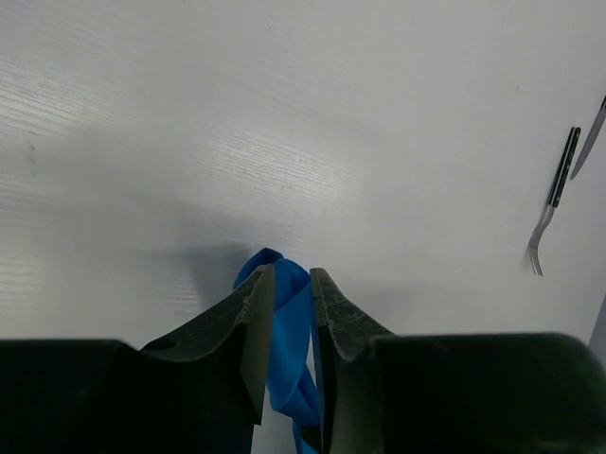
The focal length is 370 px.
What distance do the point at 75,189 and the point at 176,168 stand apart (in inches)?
2.52

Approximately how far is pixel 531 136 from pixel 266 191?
0.373 metres

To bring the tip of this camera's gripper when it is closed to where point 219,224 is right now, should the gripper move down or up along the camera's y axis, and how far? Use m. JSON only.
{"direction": "up", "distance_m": 0.022}

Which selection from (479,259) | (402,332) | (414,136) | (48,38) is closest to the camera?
(48,38)

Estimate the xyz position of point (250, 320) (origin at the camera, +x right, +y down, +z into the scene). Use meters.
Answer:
(-0.013, 0.021, 0.090)

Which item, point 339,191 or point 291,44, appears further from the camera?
point 339,191

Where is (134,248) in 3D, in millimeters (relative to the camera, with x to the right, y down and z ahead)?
(-119, 11, 257)

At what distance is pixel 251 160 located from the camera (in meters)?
0.287

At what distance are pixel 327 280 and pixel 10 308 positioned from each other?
0.219 m

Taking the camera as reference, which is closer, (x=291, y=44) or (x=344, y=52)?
(x=291, y=44)

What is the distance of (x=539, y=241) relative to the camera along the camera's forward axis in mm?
528

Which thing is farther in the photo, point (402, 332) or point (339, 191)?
point (402, 332)

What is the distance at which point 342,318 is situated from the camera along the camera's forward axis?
0.089 metres

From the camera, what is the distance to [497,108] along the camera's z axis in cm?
42.3

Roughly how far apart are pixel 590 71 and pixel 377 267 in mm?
429

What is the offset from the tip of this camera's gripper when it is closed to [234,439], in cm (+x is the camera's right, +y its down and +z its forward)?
(-0.8, 2.5, -7.7)

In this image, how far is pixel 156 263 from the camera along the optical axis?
267mm

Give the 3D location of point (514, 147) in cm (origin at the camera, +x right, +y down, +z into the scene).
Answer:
(25.9, -10.6, 45.5)

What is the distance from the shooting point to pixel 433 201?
0.401 m

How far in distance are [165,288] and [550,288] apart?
0.580 meters

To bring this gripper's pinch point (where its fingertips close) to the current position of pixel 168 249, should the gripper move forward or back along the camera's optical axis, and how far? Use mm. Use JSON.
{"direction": "forward", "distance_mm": 119}

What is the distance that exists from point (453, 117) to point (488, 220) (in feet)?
0.478

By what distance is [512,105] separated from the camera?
1.429 ft

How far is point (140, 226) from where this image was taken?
256 mm

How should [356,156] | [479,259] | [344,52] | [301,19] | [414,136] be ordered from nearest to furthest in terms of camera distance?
[301,19] < [344,52] < [356,156] < [414,136] < [479,259]

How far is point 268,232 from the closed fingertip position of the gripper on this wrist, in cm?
16.1

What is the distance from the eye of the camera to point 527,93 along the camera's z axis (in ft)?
1.461
